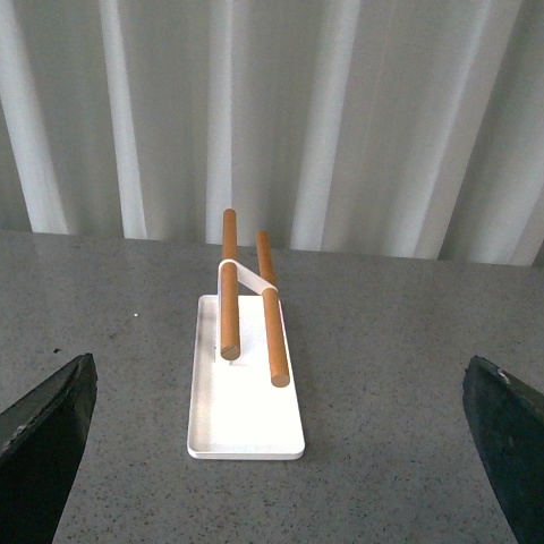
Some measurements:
remaining stroke from the jaw tips to the white tray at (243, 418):
9.2 in.
vertical error from the gripper axis to the white tray, wrist view:
10.5 in down.
